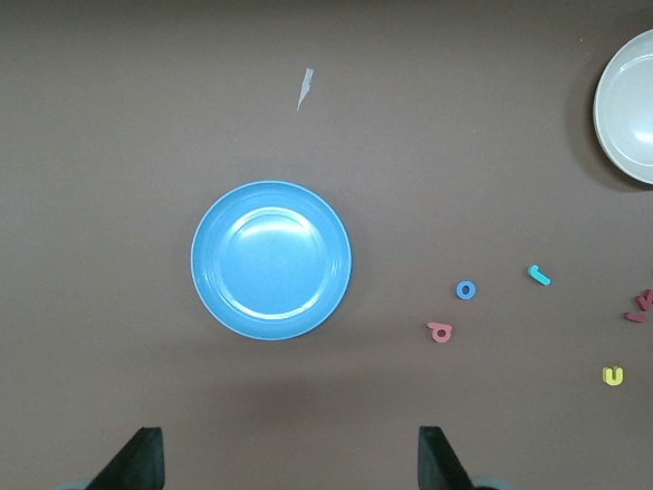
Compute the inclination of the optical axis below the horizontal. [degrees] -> 87°
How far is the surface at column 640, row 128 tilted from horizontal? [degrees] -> 2°
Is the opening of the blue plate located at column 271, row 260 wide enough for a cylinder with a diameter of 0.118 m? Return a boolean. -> true
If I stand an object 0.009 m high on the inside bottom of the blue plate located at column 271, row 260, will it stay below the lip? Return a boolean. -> true
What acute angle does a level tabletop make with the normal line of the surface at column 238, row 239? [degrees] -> 87°
